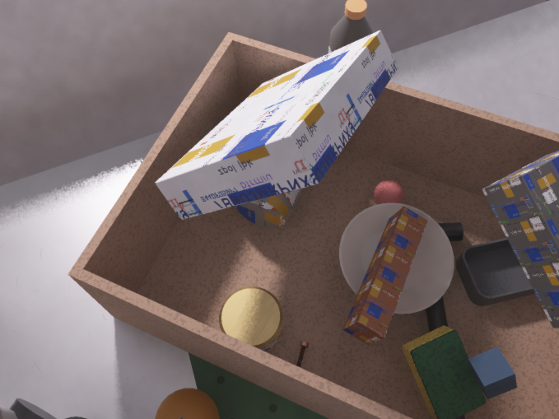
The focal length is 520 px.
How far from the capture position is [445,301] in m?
0.725

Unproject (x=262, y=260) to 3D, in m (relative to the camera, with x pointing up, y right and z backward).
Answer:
(-0.074, -0.025, -0.758)

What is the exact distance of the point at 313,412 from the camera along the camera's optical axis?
66.4cm

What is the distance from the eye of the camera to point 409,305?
2.249 ft

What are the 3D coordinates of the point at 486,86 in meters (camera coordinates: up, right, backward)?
(0.212, 0.356, -0.903)

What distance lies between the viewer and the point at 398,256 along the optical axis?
65.8 centimetres

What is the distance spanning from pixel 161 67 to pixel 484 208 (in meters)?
0.584

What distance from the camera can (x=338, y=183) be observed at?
2.675ft

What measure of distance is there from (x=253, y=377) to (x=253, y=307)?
0.092 m

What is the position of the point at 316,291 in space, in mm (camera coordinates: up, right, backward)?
(-116, 52, -735)

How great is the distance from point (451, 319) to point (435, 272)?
2.71 inches

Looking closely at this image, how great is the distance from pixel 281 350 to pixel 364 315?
146 millimetres

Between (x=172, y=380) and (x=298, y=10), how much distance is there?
65.1 centimetres

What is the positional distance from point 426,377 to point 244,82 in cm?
49.2

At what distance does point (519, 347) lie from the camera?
0.694 metres

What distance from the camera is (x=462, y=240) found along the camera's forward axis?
76.7 cm

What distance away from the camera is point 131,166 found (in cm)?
84.2

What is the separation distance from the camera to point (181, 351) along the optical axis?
0.703 meters
